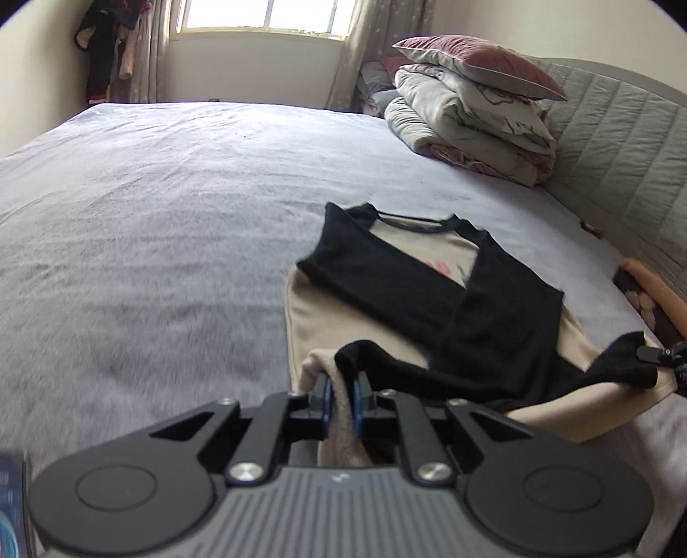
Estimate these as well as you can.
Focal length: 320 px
Give the pixel coordinates of the grey bed cover. x=150, y=206
If I drew a straight line from the spot at x=109, y=214 to the beige-and-black shirt at x=387, y=275, how long would it be in cm? No need to be exact. Roughly 39 centimetres
Point to a wide bed, then give the depth in cm. x=172, y=206, 39 centimetres
What is the direct line distance between the spot at x=96, y=426 and the spot at x=290, y=371 in cm? No need to be exact. Roughly 15 centimetres
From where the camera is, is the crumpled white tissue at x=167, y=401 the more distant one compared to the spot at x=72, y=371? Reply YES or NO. Not in the image
